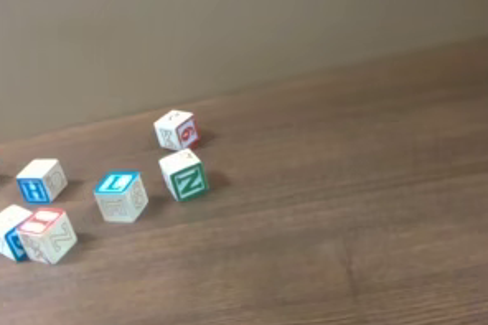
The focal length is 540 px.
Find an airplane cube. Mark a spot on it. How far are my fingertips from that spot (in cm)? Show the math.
Where the fingertips would meet: at (234, 297), depth ≈ 9.5 cm
Airplane cube: at (121, 198), depth ≈ 43.6 cm
Ahead = object depth − fingertip depth = 43.6 − 9.5 = 34.1 cm
Right of the fingertips ≈ -9.3 cm
Down from the fingertips ≈ 4.5 cm
Distance = √(ahead² + right² + down²) = √(34.1² + (-9.3)² + 4.5²) = 35.6 cm
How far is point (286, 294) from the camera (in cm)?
33.8
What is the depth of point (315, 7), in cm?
61.2
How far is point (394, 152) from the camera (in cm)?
45.4
